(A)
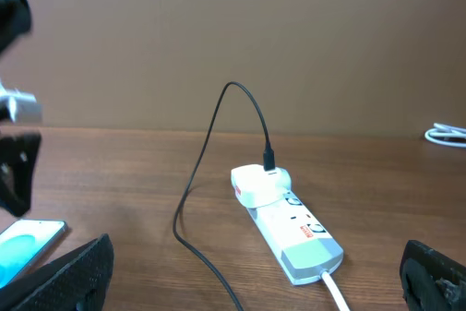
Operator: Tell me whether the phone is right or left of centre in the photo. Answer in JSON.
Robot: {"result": "left"}
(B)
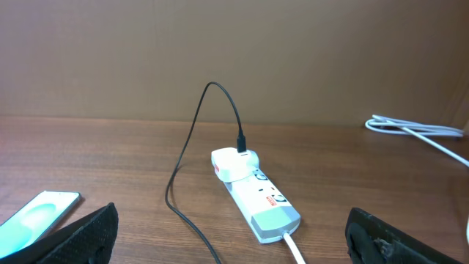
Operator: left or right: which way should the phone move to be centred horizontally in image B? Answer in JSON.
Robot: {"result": "right"}
